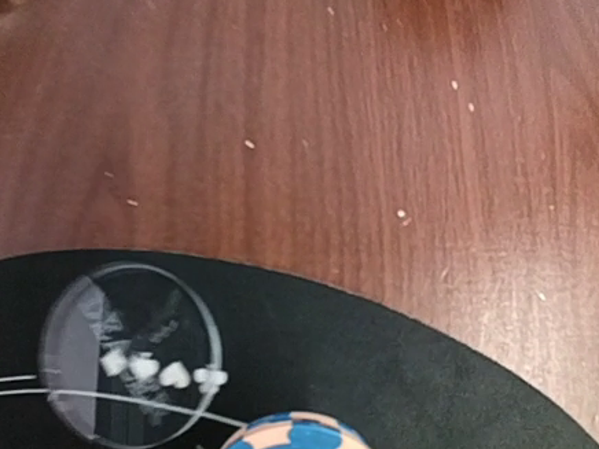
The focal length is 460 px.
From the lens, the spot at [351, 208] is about 16 cm away.
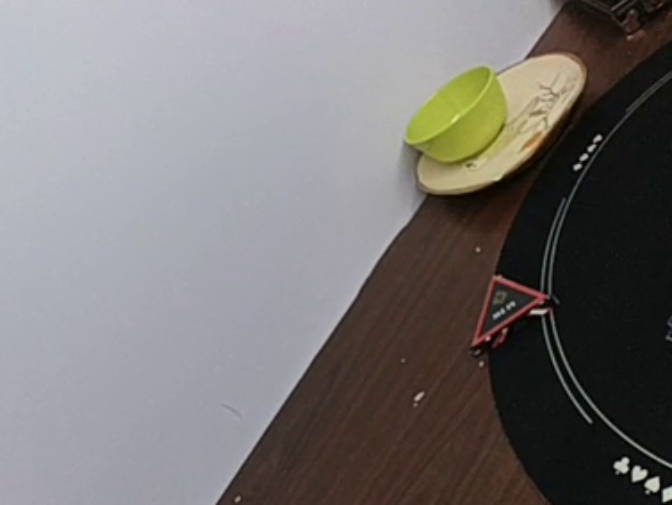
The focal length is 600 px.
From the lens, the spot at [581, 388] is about 31 cm away.
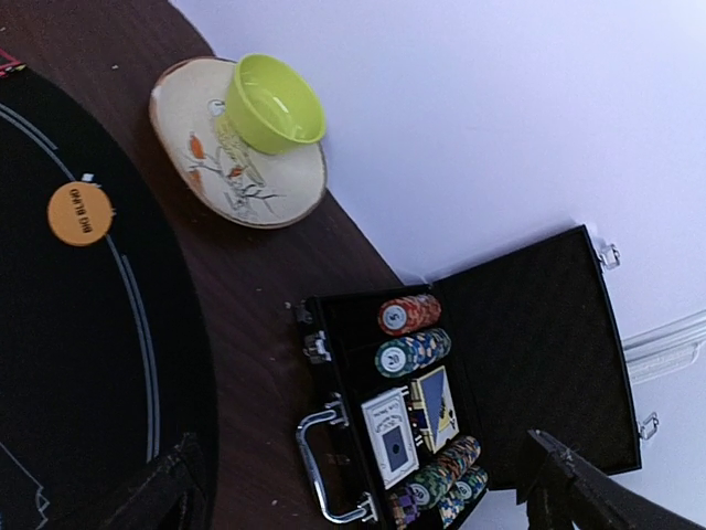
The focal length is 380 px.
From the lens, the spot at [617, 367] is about 34 cm away.
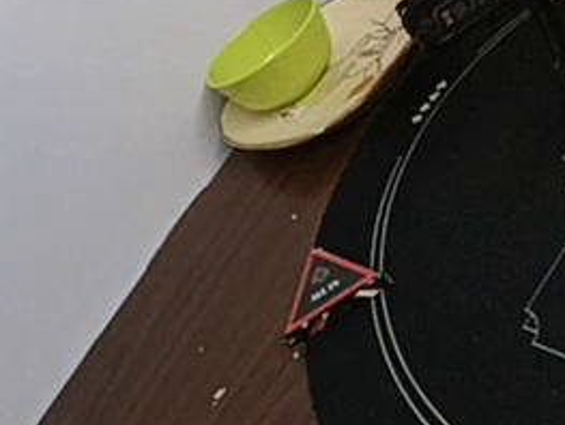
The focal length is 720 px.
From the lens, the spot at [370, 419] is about 34 cm away.
